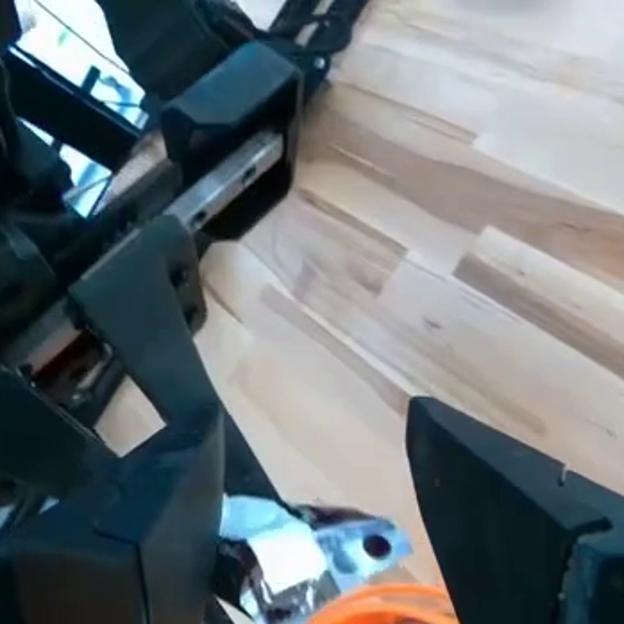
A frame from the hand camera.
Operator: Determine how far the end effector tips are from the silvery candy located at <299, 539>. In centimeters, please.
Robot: 2.2 centimeters
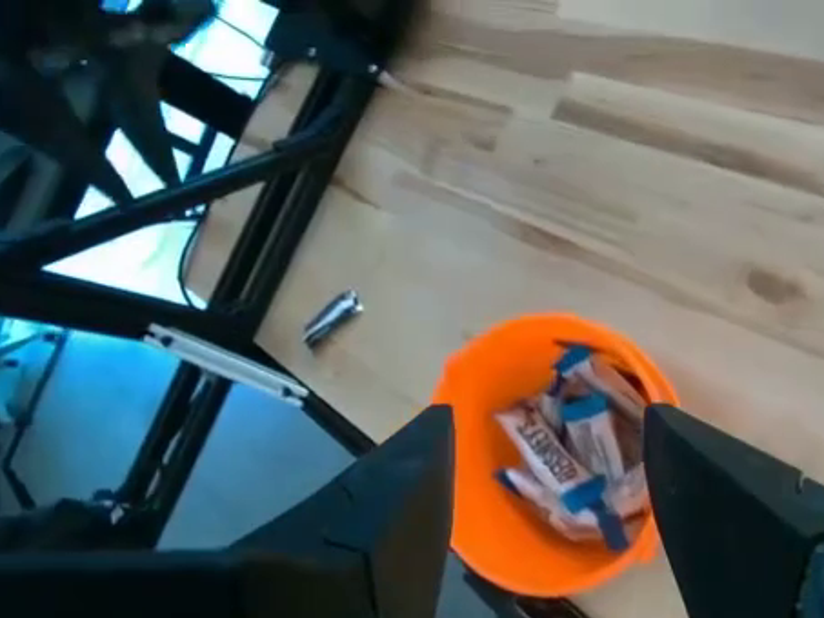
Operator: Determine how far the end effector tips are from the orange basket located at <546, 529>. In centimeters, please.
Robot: 28.9 centimeters
